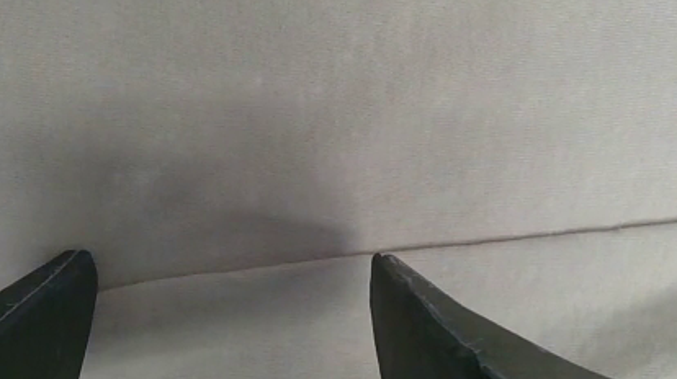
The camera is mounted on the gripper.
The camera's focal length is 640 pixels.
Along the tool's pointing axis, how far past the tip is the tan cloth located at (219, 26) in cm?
3.3
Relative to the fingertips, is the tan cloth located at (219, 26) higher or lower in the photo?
higher
